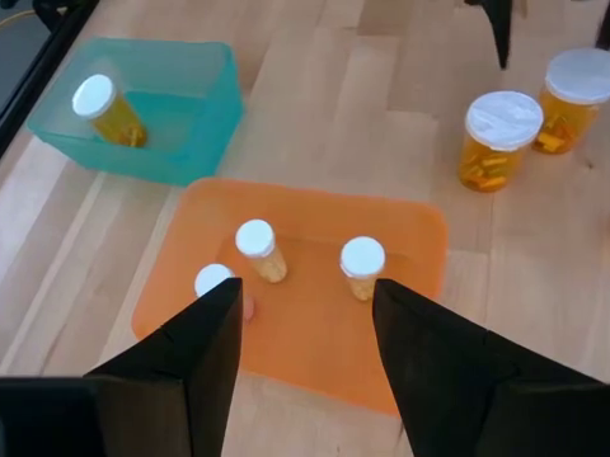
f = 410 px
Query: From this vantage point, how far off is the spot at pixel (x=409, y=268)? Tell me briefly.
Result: It's roughly 0.319 m from the lens.
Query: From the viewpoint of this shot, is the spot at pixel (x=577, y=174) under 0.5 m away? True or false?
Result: true
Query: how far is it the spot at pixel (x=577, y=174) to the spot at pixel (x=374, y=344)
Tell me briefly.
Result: 0.207 m
